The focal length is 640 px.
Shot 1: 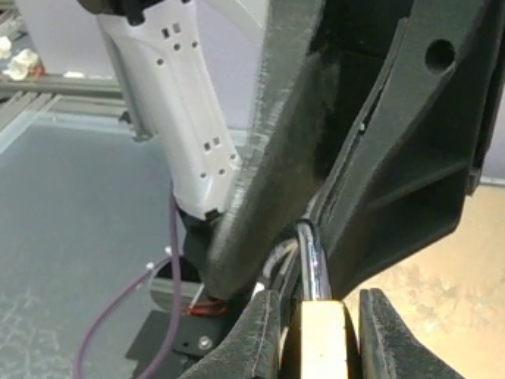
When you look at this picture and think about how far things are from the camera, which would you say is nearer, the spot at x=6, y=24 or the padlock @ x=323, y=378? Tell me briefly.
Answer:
the padlock @ x=323, y=378
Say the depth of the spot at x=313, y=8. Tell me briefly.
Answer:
The depth is 0.184 meters.
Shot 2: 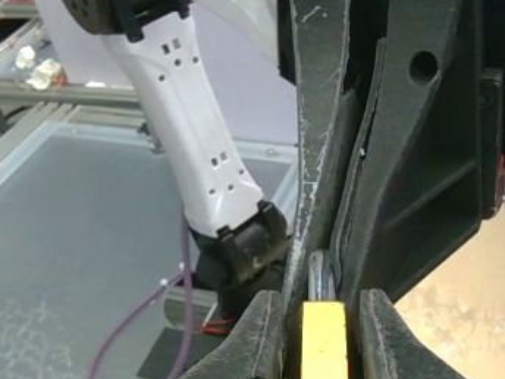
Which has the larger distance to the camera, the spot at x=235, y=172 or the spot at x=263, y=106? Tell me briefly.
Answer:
Farther: the spot at x=263, y=106
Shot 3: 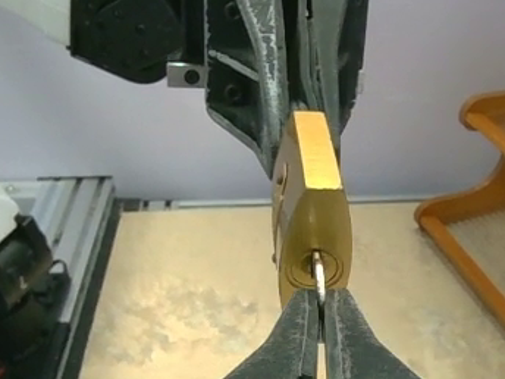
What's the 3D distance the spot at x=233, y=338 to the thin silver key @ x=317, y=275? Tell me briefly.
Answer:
I'd say 0.529 meters.
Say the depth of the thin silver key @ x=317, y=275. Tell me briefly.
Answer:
I'd say 0.147 meters.
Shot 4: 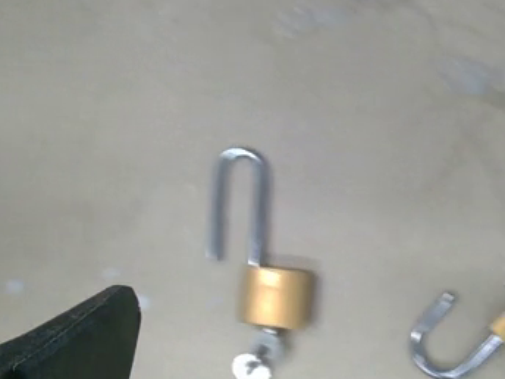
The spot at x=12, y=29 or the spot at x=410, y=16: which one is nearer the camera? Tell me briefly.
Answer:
The spot at x=410, y=16 is in front.
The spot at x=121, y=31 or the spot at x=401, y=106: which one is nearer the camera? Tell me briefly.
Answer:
The spot at x=401, y=106 is in front.
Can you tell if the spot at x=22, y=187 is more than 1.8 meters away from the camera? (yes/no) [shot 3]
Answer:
no
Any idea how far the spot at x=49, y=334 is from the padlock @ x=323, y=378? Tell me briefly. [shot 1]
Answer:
Roughly 0.670 meters in a straight line.
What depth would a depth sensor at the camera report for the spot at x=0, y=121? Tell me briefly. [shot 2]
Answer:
It's roughly 1.384 meters from the lens.
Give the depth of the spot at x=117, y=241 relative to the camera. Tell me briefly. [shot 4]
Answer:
It's roughly 0.321 meters from the lens.
